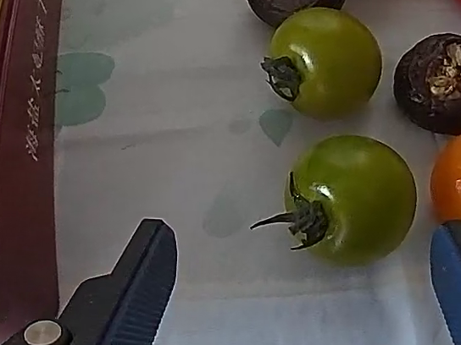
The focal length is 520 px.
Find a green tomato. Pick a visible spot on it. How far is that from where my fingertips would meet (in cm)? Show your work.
Where the fingertips would meet: pixel (304, 231), depth ≈ 13.1 cm
Green tomato: pixel (320, 64), depth ≈ 15.7 cm
Ahead = object depth - fingertip depth = 15.7 - 13.1 = 2.6 cm
Right of the fingertips ≈ 0.5 cm
Down from the fingertips ≈ -4.4 cm
Total distance = √(ahead² + right² + down²) = √(2.6² + 0.5² + (-4.4)²) = 5.1 cm
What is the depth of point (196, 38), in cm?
19.8
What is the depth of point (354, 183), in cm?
13.3
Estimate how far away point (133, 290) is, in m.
0.08
